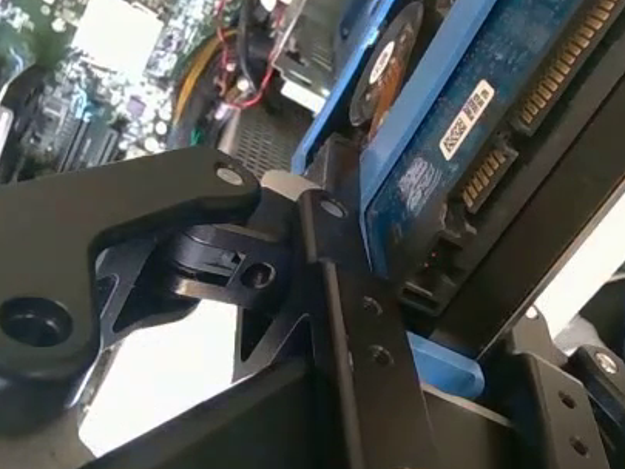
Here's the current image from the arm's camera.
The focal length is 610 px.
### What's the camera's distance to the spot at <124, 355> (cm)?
Roughly 36.7 cm

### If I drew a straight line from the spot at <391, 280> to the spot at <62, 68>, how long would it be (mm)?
Roughly 383 mm

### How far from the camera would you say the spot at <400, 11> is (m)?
Roughly 0.178 m

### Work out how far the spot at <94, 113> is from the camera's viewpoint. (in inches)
Roughly 17.5 in

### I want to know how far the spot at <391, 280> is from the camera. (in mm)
Roughly 116 mm

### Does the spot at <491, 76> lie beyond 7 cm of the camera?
Yes

